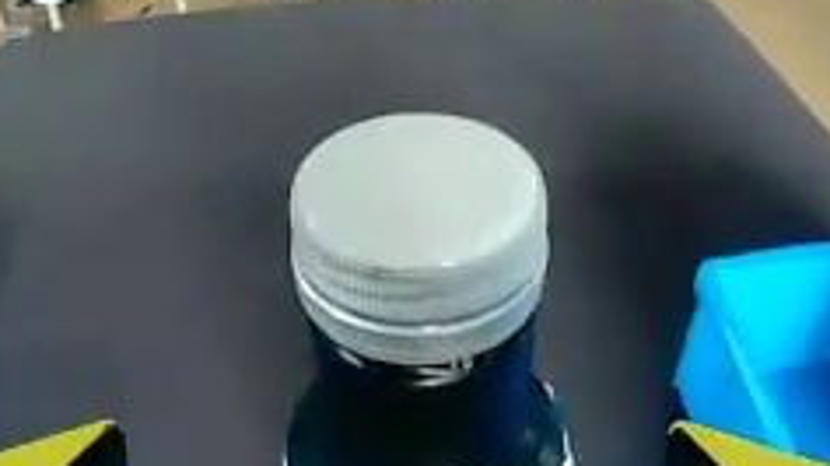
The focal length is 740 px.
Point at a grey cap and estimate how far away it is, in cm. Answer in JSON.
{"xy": [418, 208], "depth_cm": 10.7}
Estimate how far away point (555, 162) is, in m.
0.449
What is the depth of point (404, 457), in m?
0.122
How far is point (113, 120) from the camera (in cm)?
49.4
